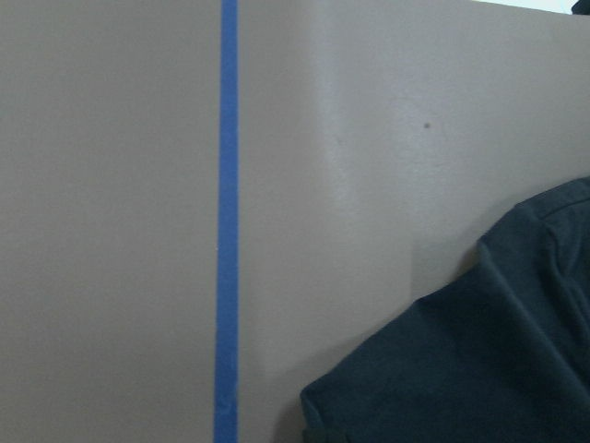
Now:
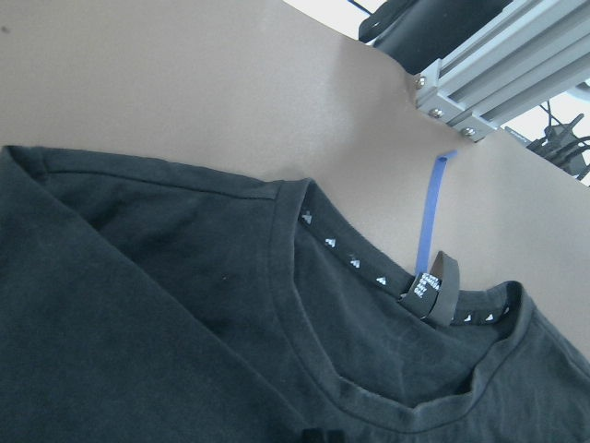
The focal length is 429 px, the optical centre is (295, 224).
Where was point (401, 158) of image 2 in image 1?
out of view
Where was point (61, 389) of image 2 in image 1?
out of view
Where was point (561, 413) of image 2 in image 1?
out of view
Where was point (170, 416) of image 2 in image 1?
out of view
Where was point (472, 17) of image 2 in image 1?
out of view
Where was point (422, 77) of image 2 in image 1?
out of view
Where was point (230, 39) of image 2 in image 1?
[544, 61]
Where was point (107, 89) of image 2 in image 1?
[508, 139]
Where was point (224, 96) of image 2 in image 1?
[572, 108]
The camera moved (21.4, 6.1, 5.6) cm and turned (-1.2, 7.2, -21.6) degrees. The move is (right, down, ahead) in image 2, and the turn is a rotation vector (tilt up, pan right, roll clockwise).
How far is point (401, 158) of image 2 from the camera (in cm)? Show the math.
Match in image 1: out of view, so can't triangulate
Depth ≈ 31.1 cm
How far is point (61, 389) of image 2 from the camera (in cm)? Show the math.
Match in image 1: out of view, so can't triangulate
Depth ≈ 18.1 cm
